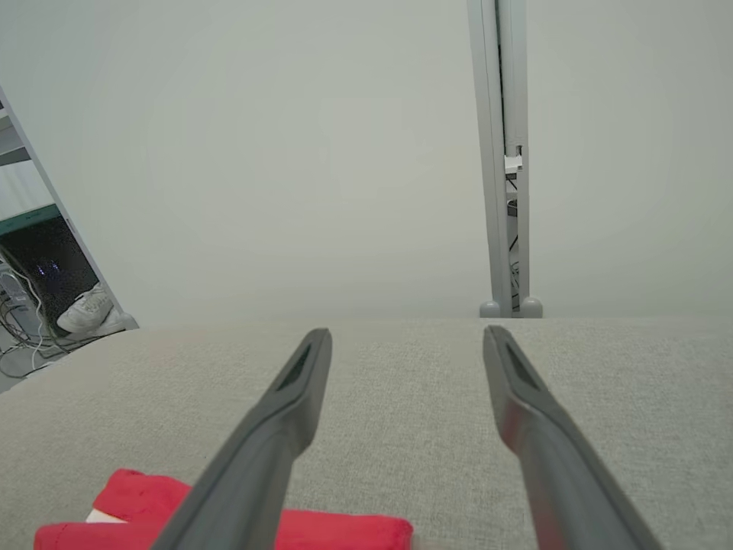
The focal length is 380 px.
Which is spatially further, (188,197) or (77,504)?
(188,197)

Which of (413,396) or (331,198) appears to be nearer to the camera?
(413,396)

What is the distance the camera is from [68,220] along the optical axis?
988 millimetres

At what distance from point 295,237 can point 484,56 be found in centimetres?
45.6

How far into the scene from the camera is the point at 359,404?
305 mm

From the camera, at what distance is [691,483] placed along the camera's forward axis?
18.0cm

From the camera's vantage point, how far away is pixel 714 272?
0.53m

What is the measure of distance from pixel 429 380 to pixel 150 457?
0.23 meters

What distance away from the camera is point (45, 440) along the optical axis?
1.200 ft

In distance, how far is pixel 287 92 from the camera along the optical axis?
66.8 centimetres

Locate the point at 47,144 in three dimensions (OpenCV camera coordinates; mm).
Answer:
(-709, -289, 904)

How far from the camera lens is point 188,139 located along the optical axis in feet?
2.53

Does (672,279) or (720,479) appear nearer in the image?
(720,479)

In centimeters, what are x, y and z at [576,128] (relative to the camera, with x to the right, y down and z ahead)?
(30.8, -21.5, 54.0)

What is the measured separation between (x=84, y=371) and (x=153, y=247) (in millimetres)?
482

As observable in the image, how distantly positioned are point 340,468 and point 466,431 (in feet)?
0.30

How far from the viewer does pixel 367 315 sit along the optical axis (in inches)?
31.60

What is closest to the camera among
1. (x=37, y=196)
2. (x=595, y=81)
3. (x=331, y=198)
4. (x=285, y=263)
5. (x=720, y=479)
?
(x=720, y=479)

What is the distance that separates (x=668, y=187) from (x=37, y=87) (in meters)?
1.20

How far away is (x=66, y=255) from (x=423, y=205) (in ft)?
4.96

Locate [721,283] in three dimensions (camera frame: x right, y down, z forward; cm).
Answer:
(55.7, 1.1, 53.3)

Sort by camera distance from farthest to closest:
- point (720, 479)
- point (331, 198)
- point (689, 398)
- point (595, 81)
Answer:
point (331, 198) → point (595, 81) → point (689, 398) → point (720, 479)

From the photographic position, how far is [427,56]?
1.879 feet
